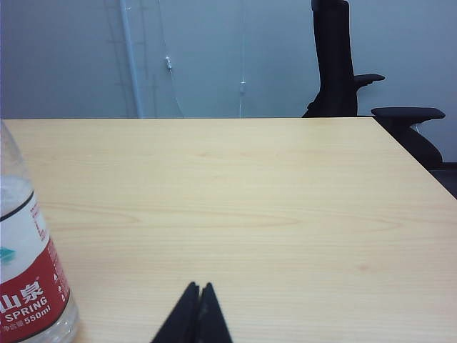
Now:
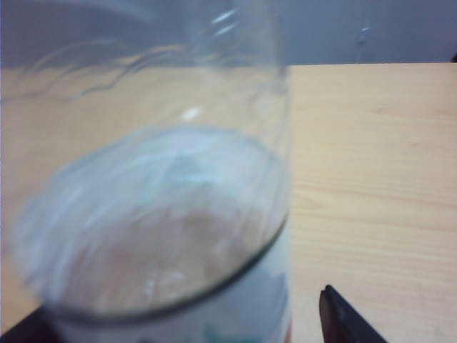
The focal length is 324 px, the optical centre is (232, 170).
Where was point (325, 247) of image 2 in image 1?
[135, 244]
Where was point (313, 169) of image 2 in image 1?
[145, 196]
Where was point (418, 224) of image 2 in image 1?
[197, 224]
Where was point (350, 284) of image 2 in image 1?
[143, 262]
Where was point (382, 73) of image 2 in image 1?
[220, 124]
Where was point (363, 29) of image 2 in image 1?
[242, 80]
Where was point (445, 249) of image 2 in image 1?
[205, 236]
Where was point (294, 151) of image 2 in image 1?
[136, 184]
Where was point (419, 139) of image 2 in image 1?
[222, 172]
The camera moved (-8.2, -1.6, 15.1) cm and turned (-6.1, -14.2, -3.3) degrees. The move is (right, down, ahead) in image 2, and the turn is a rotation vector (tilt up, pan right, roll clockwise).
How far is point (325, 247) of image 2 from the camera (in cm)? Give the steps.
In image 1: (135, 244)
Lens distortion: small
With the camera's turn undone = (135, 244) rotated by (6.1, 14.2, 3.3) degrees = (216, 203)
Shift in x = 216 - 325 = -109 px
Pixels from centre = 216 - 232 = -16 px
Depth = (focal length * move right - pixels from centre * move ahead) / shift = (324 * (-8.2) - (-16) * 15.1) / (-109) = (-2656.8 - (-241.6)) / (-109) = -2415.2 / (-109) = 22.2 cm
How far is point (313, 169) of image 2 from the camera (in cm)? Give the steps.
In image 1: (145, 196)
Lens distortion: small
With the camera's turn undone = (145, 196) rotated by (6.1, 14.2, 3.3) degrees = (227, 158)
Shift in x = 227 - 313 = -86 px
Pixels from centre = 227 - 232 = -5 px
Depth = (focal length * move right - pixels from centre * move ahead) / shift = (324 * (-8.2) - (-5) * 15.1) / (-86) = (-2656.8 - (-75.5)) / (-86) = -2581.3 / (-86) = 30.0 cm
